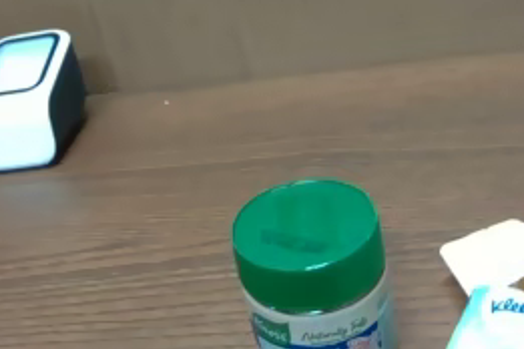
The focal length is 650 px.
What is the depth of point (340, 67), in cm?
63.9
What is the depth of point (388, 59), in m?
0.62
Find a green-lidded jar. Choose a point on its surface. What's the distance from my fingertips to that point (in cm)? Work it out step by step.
Where the fingertips would meet: at (233, 344), depth ~ 9.5 cm
Green-lidded jar: at (306, 229), depth ~ 28.1 cm
Forward = object depth - fingertip depth = 28.1 - 9.5 = 18.6 cm
Right of the fingertips ~ 3.1 cm
Down from the fingertips ~ 1.9 cm
Straight-line distance = sqrt(forward**2 + right**2 + down**2) = sqrt(18.6**2 + 3.1**2 + 1.9**2) = 19.0 cm
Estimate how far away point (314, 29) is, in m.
0.63
